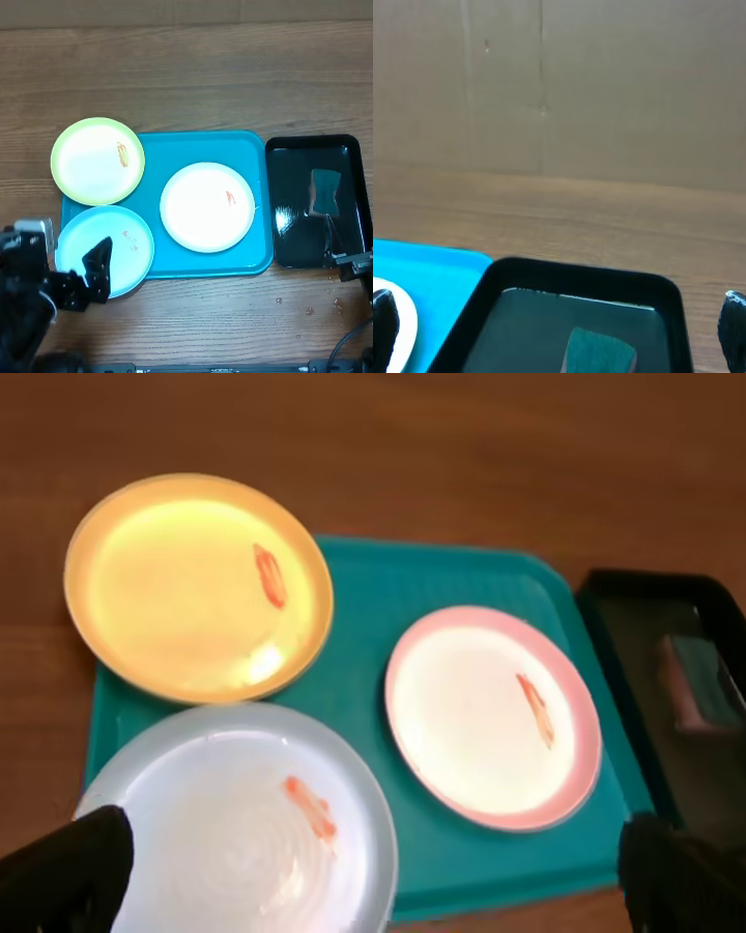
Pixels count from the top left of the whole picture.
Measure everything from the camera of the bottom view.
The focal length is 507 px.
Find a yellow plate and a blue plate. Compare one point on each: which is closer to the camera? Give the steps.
Yellow plate: at (201, 586), depth ≈ 38.2 cm
Blue plate: at (238, 830), depth ≈ 31.2 cm
Depths: 31.2 < 38.2
Closer to the camera: blue plate
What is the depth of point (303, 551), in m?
0.407
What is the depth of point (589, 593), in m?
0.473
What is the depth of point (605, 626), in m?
0.461
